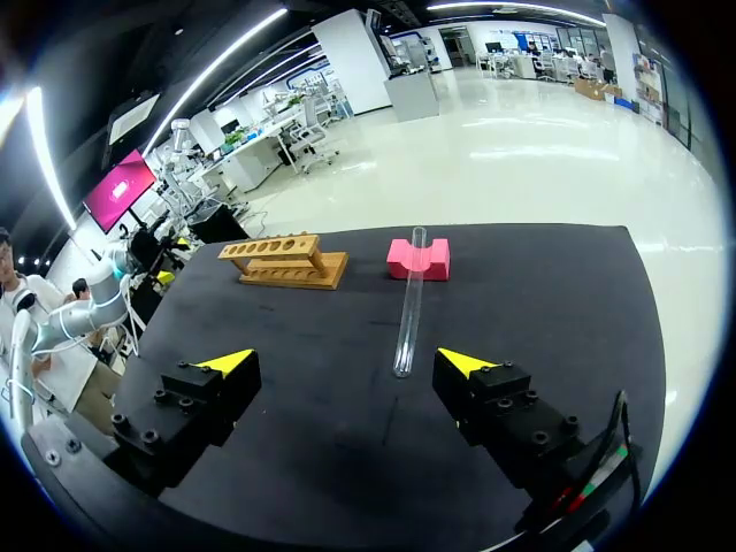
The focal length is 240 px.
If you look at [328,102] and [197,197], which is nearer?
[197,197]

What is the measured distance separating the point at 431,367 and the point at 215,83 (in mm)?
6471

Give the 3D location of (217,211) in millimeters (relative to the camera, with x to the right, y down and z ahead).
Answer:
(-1217, -511, 1917)

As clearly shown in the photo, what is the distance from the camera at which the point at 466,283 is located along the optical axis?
292 mm

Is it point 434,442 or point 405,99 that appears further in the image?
point 405,99

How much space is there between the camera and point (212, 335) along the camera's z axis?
40.9 cm

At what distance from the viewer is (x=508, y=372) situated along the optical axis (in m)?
0.066

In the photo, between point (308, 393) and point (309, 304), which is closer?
point (308, 393)

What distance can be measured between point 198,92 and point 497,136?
5.900 metres

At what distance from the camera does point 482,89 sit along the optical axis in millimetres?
3247

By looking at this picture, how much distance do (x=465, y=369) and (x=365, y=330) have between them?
231mm

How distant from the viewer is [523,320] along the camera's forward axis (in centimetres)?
22.7

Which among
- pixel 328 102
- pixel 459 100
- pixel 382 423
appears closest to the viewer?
pixel 382 423

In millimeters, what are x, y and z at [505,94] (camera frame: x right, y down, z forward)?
(2708, -3068, 2838)

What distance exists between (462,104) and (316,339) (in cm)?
427.6

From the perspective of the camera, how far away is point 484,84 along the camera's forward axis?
11.080ft

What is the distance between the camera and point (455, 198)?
1700 millimetres

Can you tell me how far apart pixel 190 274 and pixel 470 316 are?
0.752m

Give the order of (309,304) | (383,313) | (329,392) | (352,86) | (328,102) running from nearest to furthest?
(329,392) → (383,313) → (309,304) → (352,86) → (328,102)

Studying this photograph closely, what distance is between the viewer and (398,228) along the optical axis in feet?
1.353

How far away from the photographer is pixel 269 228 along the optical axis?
2.452 metres

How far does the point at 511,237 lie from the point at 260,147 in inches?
164.01

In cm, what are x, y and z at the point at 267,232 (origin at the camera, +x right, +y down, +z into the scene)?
(-88.8, -36.1, 241.0)
